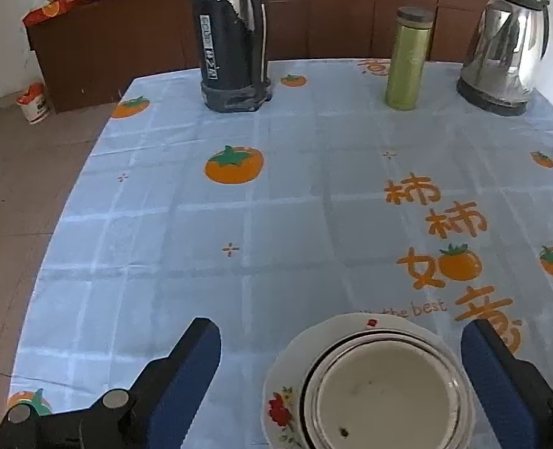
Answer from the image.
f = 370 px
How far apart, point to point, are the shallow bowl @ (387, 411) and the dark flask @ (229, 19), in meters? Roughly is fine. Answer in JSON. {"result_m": 0.57}
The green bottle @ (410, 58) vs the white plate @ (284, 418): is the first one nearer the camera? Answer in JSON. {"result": false}
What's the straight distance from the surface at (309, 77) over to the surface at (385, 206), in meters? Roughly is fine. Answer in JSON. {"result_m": 0.39}
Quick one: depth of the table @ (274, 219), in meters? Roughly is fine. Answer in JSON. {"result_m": 0.47}
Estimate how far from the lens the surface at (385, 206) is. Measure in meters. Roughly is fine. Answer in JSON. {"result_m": 0.47}
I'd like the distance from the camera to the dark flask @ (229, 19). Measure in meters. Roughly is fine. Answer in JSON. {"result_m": 0.52}
